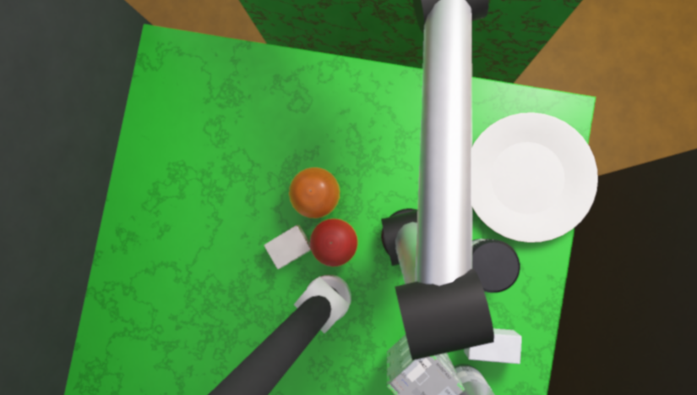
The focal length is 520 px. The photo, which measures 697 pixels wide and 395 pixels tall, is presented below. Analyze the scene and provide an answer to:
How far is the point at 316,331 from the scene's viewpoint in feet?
2.125

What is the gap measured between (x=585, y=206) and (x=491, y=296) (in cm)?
20.1

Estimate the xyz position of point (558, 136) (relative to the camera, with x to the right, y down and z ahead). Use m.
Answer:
(0.330, -0.096, 0.811)

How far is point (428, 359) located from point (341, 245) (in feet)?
0.718

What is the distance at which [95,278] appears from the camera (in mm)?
867

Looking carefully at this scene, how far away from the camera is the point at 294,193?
78.5 centimetres

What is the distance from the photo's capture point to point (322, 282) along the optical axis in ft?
2.410

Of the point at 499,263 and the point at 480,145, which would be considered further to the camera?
the point at 480,145

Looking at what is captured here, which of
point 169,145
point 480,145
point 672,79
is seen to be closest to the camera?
point 480,145

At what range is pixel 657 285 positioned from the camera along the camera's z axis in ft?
3.601

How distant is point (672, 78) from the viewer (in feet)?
5.484

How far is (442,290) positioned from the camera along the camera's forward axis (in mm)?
437

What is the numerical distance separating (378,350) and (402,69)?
0.457 meters

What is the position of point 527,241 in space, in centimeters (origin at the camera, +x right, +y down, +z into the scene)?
(27.7, 6.8, 79.5)

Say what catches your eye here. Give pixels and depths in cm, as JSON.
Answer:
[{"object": "plate", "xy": [532, 177], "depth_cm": 81.9}, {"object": "can", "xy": [495, 265], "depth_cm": 71.0}, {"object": "box", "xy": [421, 375], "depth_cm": 62.8}, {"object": "block", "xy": [499, 348], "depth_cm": 75.9}]

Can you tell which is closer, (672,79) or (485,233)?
(485,233)

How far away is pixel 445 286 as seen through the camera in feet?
1.443

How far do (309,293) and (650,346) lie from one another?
0.803m
